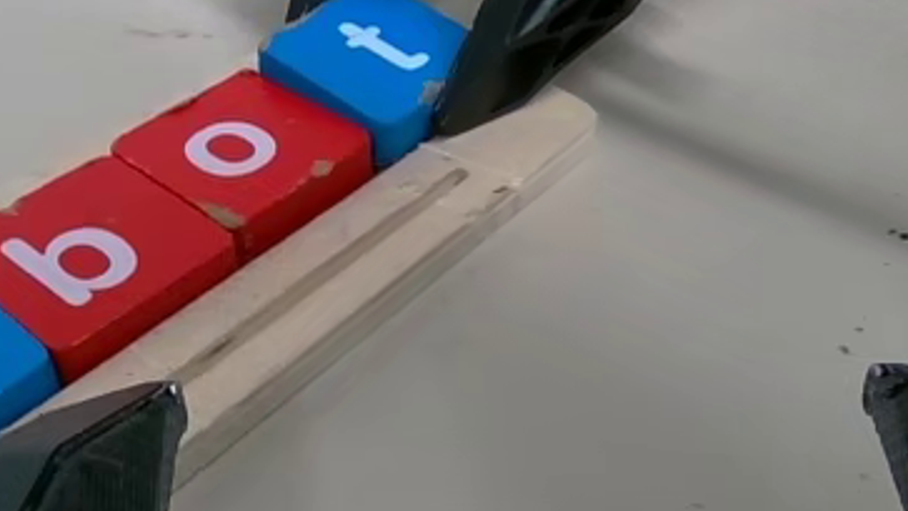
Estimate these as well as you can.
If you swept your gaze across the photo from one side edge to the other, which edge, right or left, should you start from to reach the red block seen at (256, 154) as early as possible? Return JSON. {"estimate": "left"}
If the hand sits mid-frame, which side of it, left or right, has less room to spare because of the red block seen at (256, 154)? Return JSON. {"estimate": "left"}
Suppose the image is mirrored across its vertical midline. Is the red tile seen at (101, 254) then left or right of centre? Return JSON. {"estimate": "right"}
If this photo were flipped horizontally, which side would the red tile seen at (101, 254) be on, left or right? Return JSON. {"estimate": "right"}
